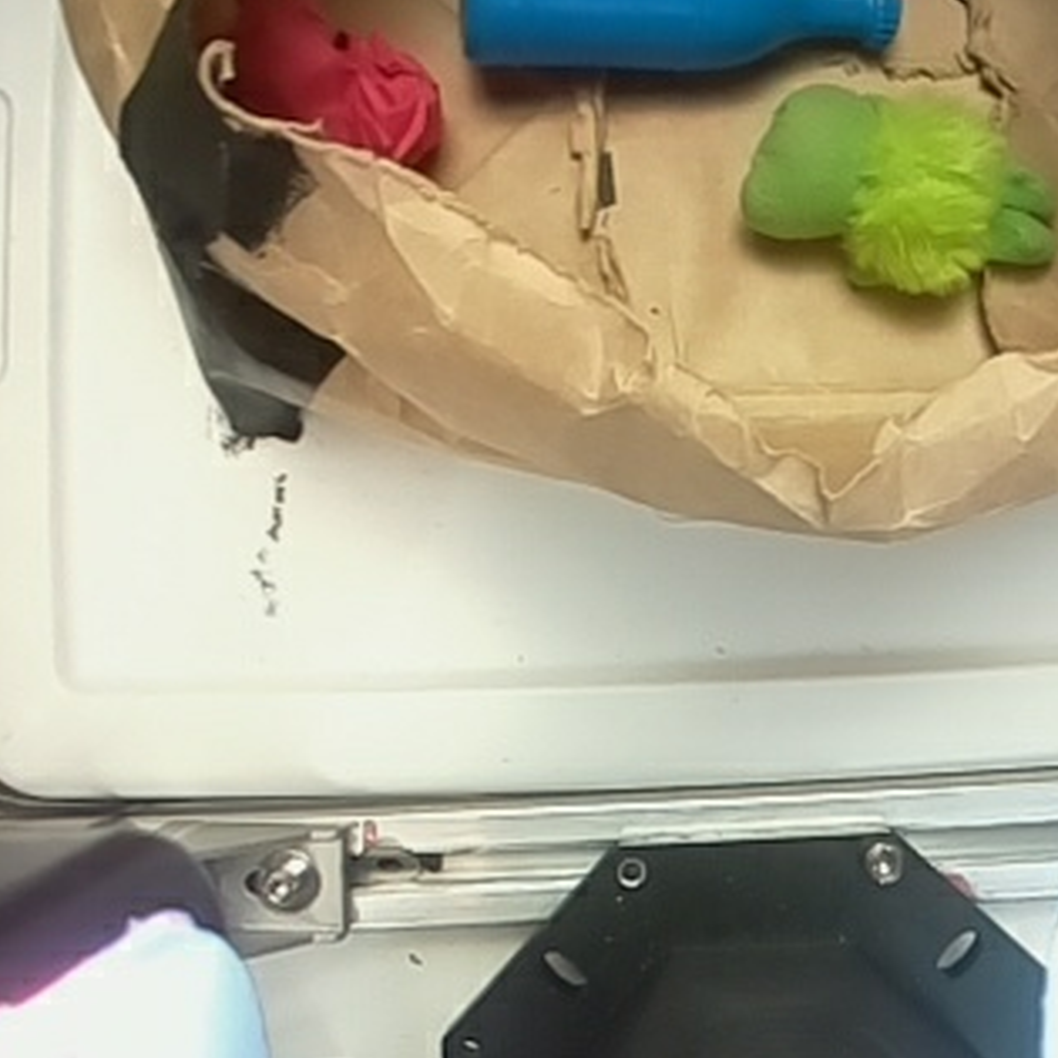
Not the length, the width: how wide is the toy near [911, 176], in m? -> about 0.045 m
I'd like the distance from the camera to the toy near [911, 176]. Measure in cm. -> about 25.6 cm
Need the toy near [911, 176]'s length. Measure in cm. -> about 7.5 cm
